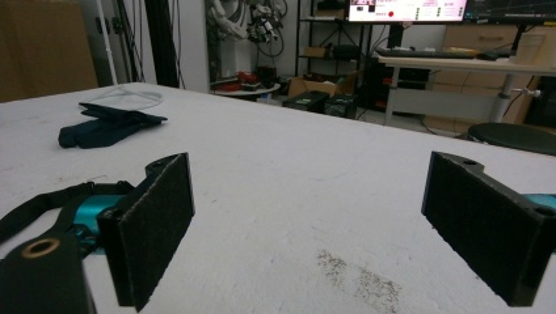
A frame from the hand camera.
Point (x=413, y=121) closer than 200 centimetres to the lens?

Nope

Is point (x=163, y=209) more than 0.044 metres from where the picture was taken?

Yep

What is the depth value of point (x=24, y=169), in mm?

280 millimetres

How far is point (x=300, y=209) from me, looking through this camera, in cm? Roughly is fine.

23 centimetres

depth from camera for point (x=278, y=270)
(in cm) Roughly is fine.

17 centimetres

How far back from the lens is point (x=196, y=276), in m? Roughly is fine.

0.17 metres

